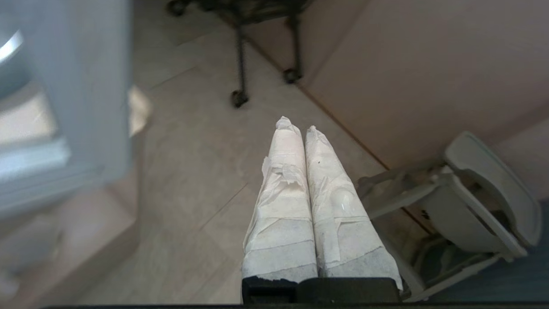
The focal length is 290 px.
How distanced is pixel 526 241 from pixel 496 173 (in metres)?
0.277

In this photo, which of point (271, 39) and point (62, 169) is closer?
point (62, 169)

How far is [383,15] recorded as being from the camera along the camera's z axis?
1421 mm

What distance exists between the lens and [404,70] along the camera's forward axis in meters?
1.521

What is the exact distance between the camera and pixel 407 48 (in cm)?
144.7

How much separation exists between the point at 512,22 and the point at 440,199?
2.582ft

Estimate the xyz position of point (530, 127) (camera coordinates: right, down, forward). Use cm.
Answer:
(110.0, -11.5, 122.0)

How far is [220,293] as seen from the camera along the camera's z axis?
1202 mm

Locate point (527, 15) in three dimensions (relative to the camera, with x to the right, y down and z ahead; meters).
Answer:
(0.996, -0.545, 1.122)

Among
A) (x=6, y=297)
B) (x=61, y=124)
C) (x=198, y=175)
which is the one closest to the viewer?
(x=61, y=124)

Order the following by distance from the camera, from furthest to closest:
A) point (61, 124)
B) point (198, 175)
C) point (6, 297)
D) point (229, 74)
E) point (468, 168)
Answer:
1. point (229, 74)
2. point (198, 175)
3. point (468, 168)
4. point (6, 297)
5. point (61, 124)

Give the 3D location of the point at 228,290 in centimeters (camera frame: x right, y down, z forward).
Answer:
(-19.5, 57.5, 122.2)

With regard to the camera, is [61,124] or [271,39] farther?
[271,39]

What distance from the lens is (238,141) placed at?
1621mm

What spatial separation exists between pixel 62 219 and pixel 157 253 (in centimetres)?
49.0

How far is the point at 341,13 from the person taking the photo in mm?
1536

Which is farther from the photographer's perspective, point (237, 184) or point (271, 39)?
point (271, 39)

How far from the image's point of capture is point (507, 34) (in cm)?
118.6

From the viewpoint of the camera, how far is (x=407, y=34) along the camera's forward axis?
4.620 feet

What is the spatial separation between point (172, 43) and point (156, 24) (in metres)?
0.162

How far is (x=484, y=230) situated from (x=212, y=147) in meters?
1.234

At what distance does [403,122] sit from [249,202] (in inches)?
40.01

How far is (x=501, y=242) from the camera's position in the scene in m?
0.979
